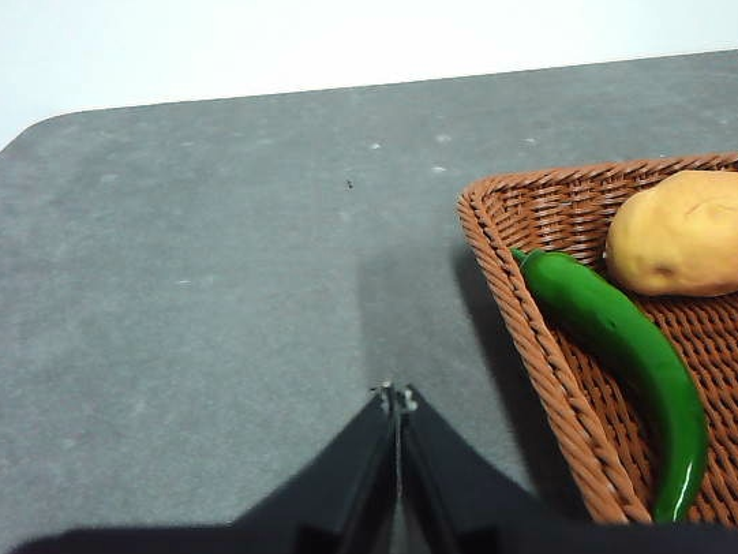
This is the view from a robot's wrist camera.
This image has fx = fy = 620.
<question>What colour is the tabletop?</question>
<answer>The tabletop is grey.</answer>
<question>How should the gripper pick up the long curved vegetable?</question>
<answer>Gently, around its middle.</answer>
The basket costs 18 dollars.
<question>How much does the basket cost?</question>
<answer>18 dollars</answer>
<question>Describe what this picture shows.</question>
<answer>A gripper points over a grey table, with a brown woven basket on the right holding a green pepper and a yellowish, rounded item that looks like a potato or fruit.</answer>
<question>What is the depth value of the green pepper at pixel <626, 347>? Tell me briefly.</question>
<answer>Maybe 25.9 cm.</answer>
